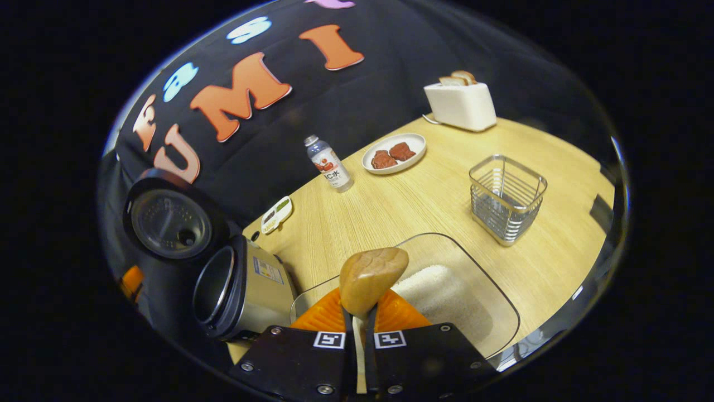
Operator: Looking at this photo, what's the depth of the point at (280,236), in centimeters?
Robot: Around 51.7 cm.
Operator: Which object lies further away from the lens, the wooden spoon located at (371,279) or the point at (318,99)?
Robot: The point at (318,99).
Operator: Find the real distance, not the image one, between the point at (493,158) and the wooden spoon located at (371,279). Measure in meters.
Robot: Around 0.231 m.
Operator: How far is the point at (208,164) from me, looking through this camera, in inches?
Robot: Around 20.9 in.
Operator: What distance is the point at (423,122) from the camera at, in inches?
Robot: Around 23.5 in.
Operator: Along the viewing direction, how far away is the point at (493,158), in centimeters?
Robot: Around 18.4 cm.
